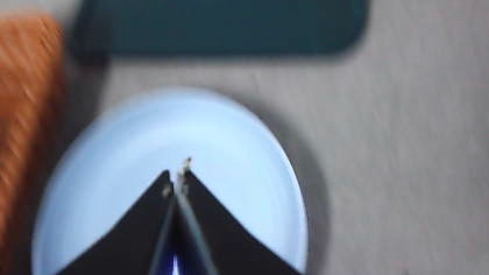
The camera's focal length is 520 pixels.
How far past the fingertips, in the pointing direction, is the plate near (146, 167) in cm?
24.7
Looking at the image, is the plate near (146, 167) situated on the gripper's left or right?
left
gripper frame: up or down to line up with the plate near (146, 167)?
down
